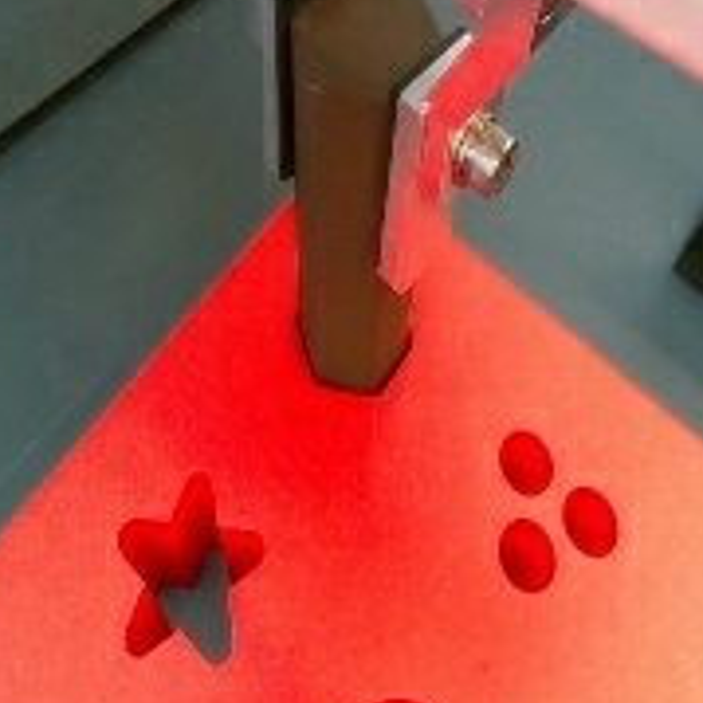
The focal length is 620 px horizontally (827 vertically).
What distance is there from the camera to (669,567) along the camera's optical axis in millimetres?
165

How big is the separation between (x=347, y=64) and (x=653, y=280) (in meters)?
0.20

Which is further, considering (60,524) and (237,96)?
(237,96)

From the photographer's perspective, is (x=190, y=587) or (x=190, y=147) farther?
(x=190, y=147)

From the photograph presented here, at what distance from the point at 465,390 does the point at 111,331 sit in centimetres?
14.1

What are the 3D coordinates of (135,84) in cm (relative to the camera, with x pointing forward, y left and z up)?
(29.3, 10.7, 9.9)

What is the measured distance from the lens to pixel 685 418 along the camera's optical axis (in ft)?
0.81

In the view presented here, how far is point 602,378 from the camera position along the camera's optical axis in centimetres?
18.8

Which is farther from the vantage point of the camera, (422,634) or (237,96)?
(237,96)

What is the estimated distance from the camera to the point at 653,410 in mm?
184

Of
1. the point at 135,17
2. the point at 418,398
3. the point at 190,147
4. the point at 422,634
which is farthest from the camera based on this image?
the point at 135,17

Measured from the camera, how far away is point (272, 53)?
0.12m

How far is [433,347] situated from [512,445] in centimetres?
3.1

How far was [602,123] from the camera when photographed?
0.31m

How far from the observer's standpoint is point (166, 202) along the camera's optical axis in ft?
0.87

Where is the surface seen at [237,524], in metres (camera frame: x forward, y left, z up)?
(0.160, 0.030, -0.034)

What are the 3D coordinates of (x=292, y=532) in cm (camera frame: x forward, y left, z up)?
(16.1, 1.5, -3.5)

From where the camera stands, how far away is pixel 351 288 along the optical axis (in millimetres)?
149

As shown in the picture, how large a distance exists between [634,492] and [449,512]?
51 millimetres

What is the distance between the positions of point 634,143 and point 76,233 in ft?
0.86

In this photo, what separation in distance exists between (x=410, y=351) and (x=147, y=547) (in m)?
0.09

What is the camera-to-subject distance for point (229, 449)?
0.554 feet

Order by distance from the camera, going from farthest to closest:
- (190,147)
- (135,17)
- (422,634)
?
(135,17)
(190,147)
(422,634)
